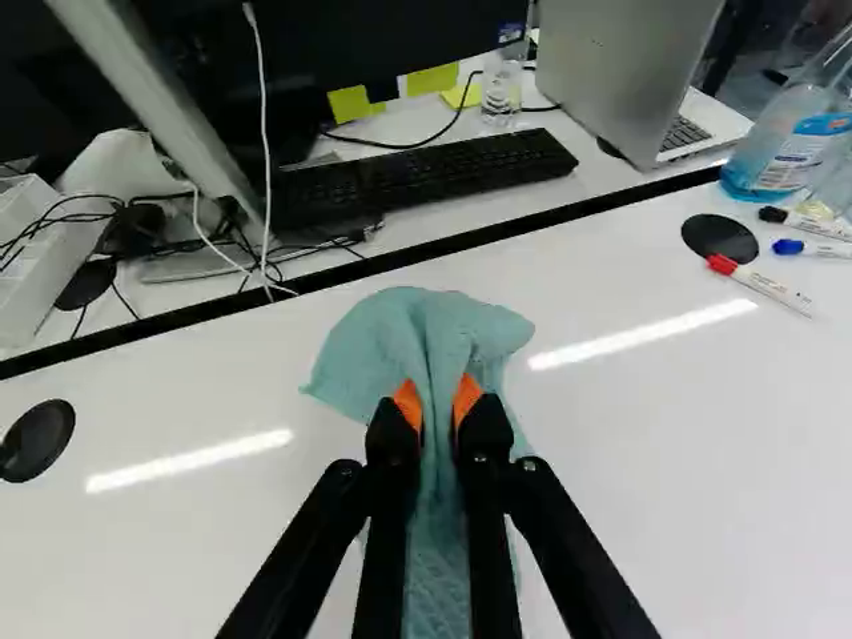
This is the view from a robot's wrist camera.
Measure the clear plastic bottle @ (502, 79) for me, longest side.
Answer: Approximately 15 centimetres
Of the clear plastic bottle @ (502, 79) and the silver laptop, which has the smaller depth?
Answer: The silver laptop
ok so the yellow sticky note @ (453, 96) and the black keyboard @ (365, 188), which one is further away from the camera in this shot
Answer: The yellow sticky note
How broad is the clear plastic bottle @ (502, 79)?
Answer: Approximately 6 centimetres
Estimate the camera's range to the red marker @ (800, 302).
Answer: Approximately 33 centimetres
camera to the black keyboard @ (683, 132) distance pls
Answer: Approximately 48 centimetres
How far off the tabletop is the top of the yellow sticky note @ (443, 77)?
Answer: Approximately 13 centimetres
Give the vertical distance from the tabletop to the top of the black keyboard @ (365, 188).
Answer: Approximately 4 centimetres
